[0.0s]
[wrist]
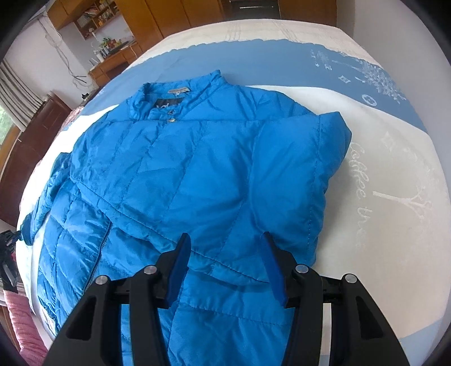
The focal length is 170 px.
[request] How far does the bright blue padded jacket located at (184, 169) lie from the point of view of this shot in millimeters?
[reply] 160
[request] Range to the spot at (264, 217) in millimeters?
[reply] 124
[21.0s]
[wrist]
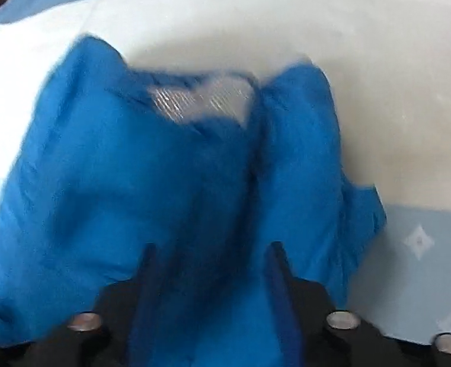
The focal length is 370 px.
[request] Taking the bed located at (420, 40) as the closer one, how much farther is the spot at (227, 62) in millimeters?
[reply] 56
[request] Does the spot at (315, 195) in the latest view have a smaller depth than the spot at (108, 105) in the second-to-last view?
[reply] Yes
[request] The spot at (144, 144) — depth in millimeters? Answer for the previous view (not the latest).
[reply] 191
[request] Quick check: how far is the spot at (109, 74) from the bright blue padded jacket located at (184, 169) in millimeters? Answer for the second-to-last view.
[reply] 2594
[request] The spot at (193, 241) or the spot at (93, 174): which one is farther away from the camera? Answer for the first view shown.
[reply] spot at (93, 174)
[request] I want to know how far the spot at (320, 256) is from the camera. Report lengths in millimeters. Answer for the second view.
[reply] 169
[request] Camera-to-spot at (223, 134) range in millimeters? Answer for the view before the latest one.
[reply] 166
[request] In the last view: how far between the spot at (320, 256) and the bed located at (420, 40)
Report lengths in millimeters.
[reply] 237
